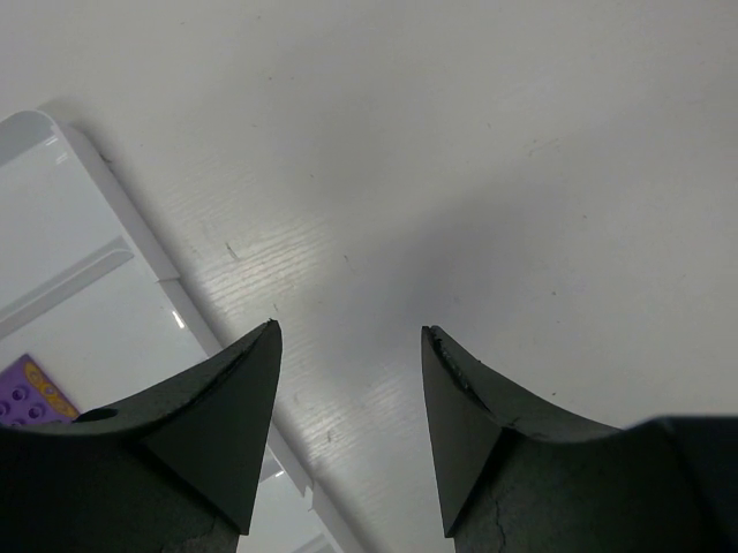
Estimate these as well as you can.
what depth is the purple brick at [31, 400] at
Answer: Around 11.8 inches.
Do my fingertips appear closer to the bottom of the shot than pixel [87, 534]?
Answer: No.
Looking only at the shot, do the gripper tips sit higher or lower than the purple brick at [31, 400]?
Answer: The gripper tips are higher in the shot.
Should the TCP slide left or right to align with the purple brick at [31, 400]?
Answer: I'm going with left.
